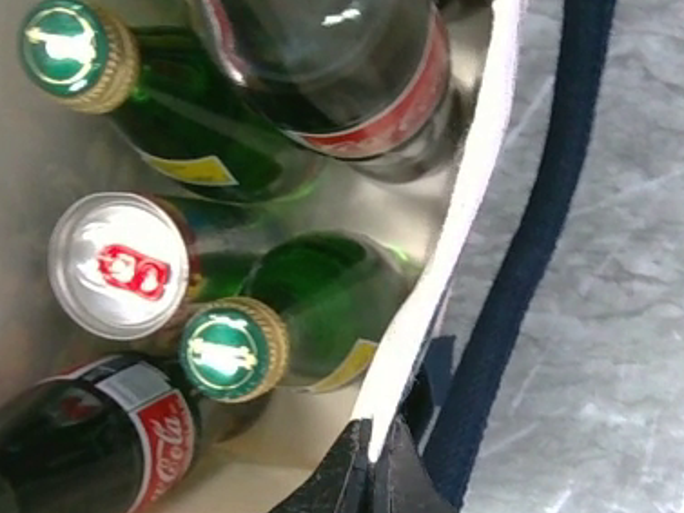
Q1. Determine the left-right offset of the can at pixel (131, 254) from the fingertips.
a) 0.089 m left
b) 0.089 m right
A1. a)

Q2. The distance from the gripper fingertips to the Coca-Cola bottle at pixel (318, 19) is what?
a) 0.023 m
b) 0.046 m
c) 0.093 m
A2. c)

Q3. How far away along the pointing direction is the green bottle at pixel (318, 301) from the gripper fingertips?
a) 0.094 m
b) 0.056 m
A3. a)

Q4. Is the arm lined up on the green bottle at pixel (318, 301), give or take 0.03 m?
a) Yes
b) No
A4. b)

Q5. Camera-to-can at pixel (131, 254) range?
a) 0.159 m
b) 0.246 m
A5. b)

